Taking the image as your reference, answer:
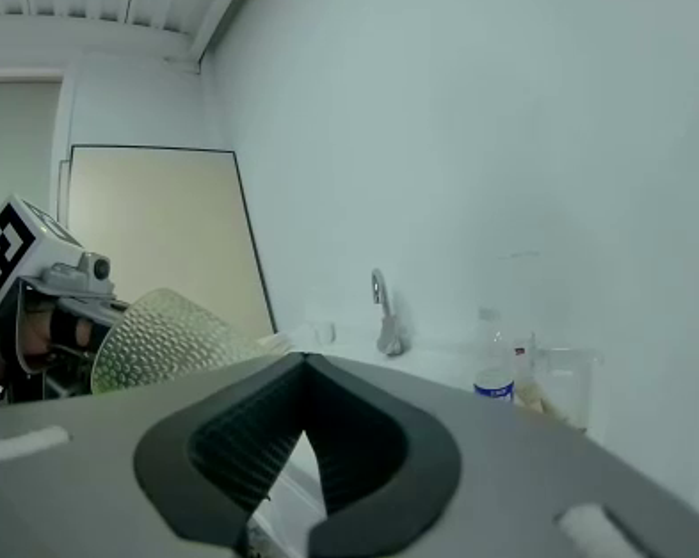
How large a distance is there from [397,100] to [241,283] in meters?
1.124

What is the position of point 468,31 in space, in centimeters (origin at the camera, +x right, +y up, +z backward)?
(32.7, 59.9, -47.9)

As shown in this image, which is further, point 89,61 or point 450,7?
point 89,61

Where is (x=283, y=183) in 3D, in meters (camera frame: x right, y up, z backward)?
(-0.294, 0.425, -1.128)

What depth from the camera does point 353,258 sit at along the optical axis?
3.057 ft

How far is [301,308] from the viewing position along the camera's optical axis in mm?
1205

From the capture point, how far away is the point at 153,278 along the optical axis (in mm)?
1056

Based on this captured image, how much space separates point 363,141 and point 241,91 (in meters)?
1.042

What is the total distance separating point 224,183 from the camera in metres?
1.349

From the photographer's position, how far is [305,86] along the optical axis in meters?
0.904

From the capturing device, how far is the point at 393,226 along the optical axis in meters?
0.791

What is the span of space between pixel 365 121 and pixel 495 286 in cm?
61.7

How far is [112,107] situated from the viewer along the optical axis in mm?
1097

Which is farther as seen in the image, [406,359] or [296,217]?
[296,217]

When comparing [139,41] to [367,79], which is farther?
[139,41]

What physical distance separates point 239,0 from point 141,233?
167.6cm

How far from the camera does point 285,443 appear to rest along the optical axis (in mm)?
101

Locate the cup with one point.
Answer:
(166,338)
